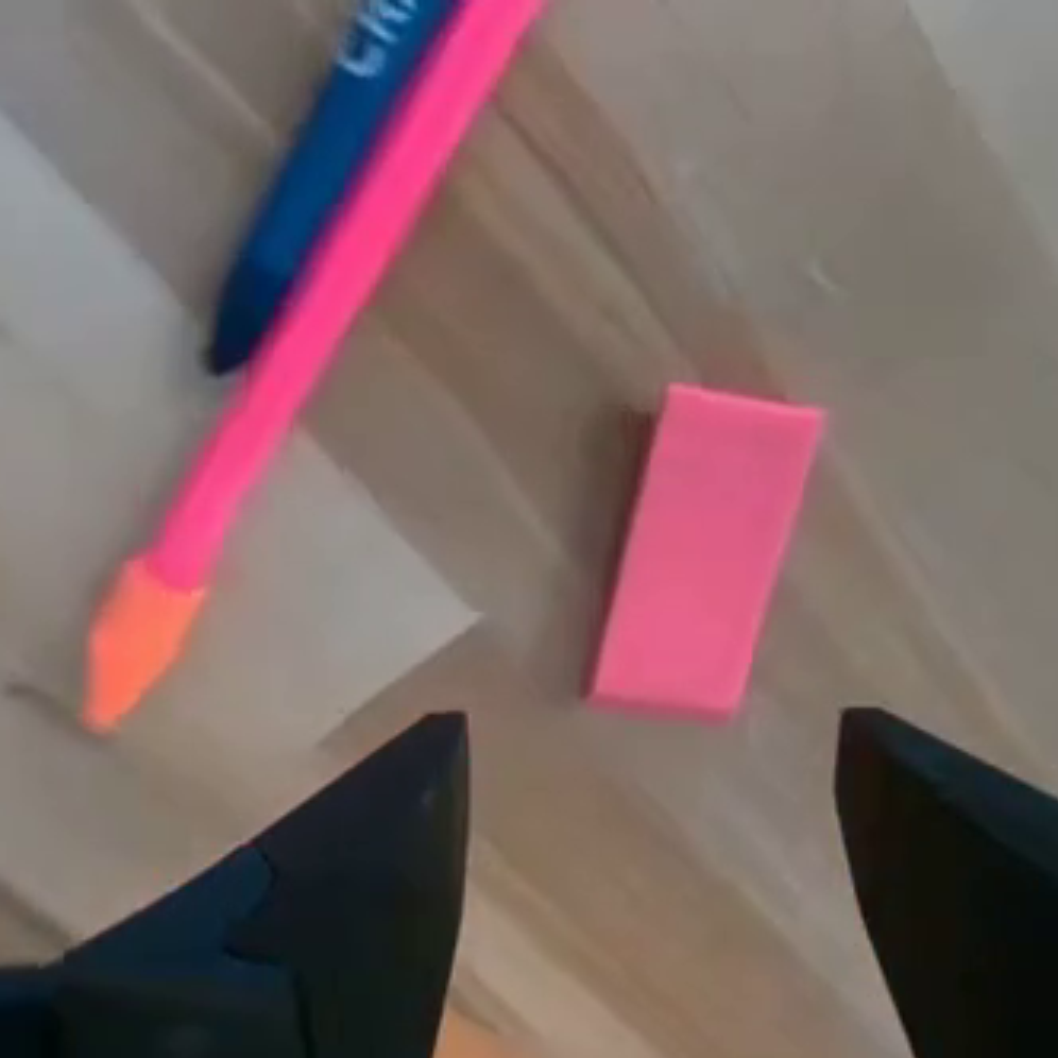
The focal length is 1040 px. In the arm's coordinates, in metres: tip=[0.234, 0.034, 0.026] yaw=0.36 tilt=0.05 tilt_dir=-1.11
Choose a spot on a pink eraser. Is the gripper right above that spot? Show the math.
Pink eraser: pixel (734, 444)
Going straight down, the gripper lands at: (639, 594)
Gap right in the picture ≈ 0.012 m
Gap up in the picture ≈ 0.022 m
Picture right, in the arm's axes = (cos(yaw), sin(yaw)) = (cos(0.36), sin(0.36)) = (0.936, 0.352)
Picture up, in the arm's axes = (-sin(yaw), cos(yaw)) = (-0.352, 0.936)
Move = gap right × picture right + gap up × picture up = 0.012 × (0.936, 0.352) + 0.022 × (-0.352, 0.936) = (0.003, 0.025) m
Goal = tip + move = (0.234, 0.034) + (0.003, 0.025) = (0.237, 0.059) m
Length of the move = √(0.003² + 0.025²) = 0.025 m
Lined up (within 0.02 m)? 0.025 ≥ 0.02, so no
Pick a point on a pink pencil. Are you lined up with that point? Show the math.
Pink pencil: pixel (160, 584)
Going straight down, the gripper lands at: (639, 594)
Gap right in the picture ≈ -0.064 m
Gap up in the picture ≈ 0.005 m
Picture right, in the arm's axes = (cos(yaw), sin(yaw)) = (cos(0.36), sin(0.36)) = (0.936, 0.352)
Picture up, in the arm's axes = (-sin(yaw), cos(yaw)) = (-0.352, 0.936)
Move = gap right × picture right + gap up × picture up = -0.064 × (0.936, 0.352) + 0.005 × (-0.352, 0.936) = (-0.062, -0.018) m
Goal = tip + move = (0.234, 0.034) + (-0.062, -0.018) = (0.172, 0.016) m
Length of the move = √((-0.062)² + (-0.018)²) = 0.065 m
Lined up (within 0.02 m)? 0.065 ≥ 0.02, so no
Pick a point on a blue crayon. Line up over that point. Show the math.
Blue crayon: pixel (253, 297)
Going straight down, the gripper lands at: (639, 594)
Gap right in the picture ≈ -0.048 m
Gap up in the picture ≈ 0.042 m
Picture right, in the arm's axes = (cos(yaw), sin(yaw)) = (cos(0.36), sin(0.36)) = (0.936, 0.352)
Picture up, in the arm's axes = (-sin(yaw), cos(yaw)) = (-0.352, 0.936)
Move = gap right × picture right + gap up × picture up = -0.048 × (0.936, 0.352) + 0.042 × (-0.352, 0.936) = (-0.060, 0.022) m
Goal = tip + move = (0.234, 0.034) + (-0.060, 0.022) = (0.174, 0.056) m
Length of the move = √((-0.060)² + 0.022²) = 0.064 m
Lined up before moving (within 0.02 m)? 0.064 ≥ 0.02, so no
